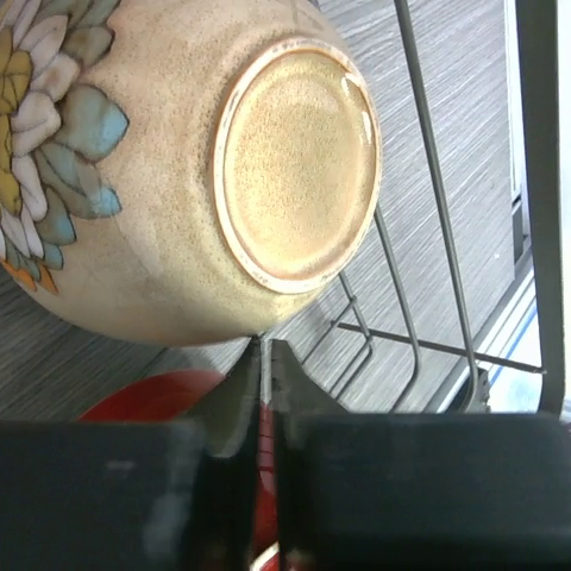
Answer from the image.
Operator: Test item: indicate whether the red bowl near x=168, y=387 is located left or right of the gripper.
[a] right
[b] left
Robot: [b]
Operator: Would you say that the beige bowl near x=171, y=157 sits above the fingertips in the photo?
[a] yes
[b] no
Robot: [a]
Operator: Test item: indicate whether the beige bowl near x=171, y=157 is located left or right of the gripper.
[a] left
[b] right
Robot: [a]
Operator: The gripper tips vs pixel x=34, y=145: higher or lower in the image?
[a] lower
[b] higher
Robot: [a]
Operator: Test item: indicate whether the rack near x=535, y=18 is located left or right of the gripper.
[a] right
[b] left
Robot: [a]
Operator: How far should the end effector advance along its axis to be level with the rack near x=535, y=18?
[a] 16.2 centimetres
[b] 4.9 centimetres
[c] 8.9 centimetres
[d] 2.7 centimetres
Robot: [b]
